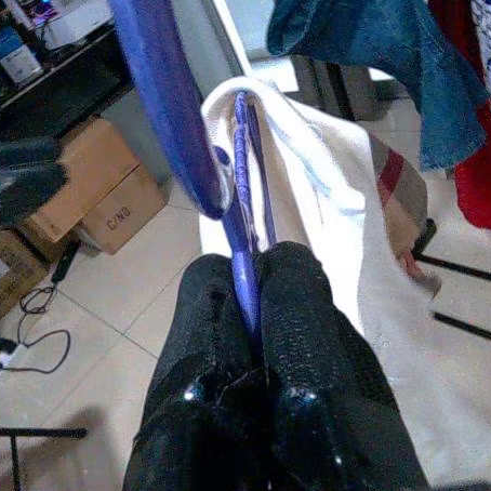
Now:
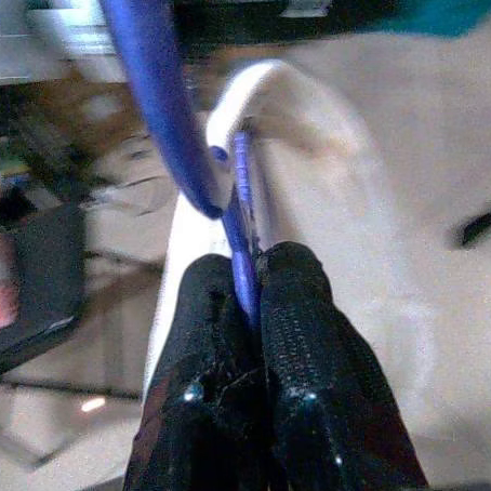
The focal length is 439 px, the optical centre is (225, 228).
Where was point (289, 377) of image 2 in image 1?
on the gripper
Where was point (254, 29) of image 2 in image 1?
moved
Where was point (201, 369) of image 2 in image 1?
on the gripper
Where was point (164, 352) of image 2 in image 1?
on the gripper
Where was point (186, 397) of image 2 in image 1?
on the gripper
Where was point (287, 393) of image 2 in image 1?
on the gripper
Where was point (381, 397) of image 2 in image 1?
on the gripper
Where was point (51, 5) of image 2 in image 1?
out of view
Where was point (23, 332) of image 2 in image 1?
out of view
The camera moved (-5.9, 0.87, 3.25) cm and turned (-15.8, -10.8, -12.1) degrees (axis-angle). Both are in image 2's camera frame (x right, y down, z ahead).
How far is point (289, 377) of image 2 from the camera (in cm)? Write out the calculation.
Same point in image 1: it moves with the camera, so can't triangulate
Depth ≈ 6.0 cm
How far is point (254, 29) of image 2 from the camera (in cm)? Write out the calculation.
Same point in image 1: it moved, so can't triangulate
Depth ≈ 12.1 cm
